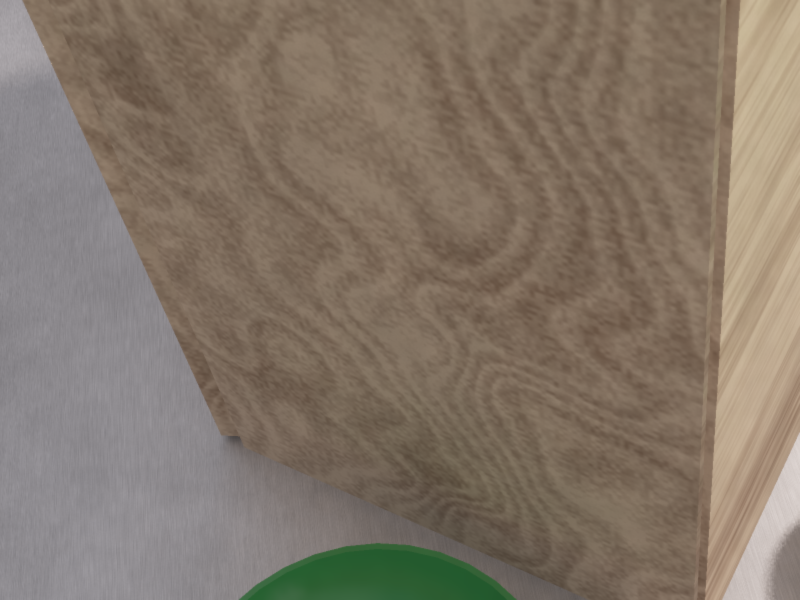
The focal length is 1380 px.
What's the distance from my viewpoint to pixel 645,320? Answer in centimetres.
44.9 cm
Which one is farther, camera-wise: pixel 98,46 or pixel 588,591?
Pixel 588,591
Find the distance between pixel 634,311 and the camera. Answer in centimetres.
44.9 cm
